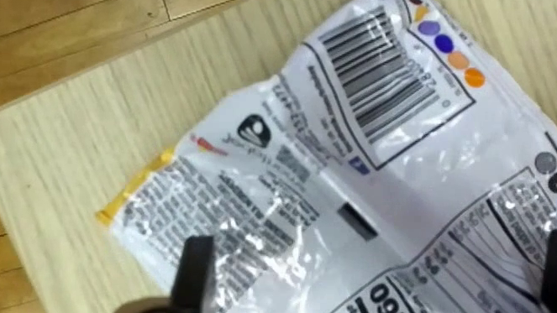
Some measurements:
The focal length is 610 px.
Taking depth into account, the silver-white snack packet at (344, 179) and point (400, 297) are 34 millimeters apart.
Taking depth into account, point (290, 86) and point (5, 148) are 105 millimeters apart.
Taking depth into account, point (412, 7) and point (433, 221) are 56 millimeters apart.
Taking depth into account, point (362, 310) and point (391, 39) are 71 millimeters apart.
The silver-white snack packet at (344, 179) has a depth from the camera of 156 millimeters.
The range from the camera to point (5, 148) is 203 millimeters.
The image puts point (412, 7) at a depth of 163 millimeters.
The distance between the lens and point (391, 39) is 161 millimeters.
